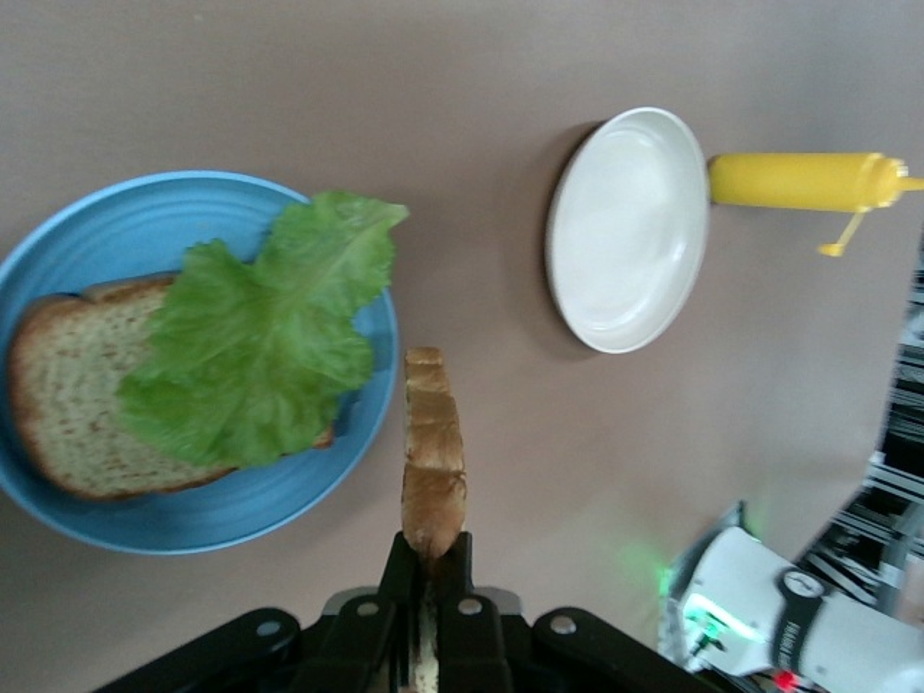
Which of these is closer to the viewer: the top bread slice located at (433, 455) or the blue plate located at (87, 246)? The top bread slice is the nearer one.
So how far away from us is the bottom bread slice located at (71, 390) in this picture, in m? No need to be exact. 0.25 metres or so.
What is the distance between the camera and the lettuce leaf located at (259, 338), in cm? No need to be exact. Somewhere near 28 centimetres.
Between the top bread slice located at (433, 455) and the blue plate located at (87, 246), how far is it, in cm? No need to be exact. Approximately 20 centimetres.
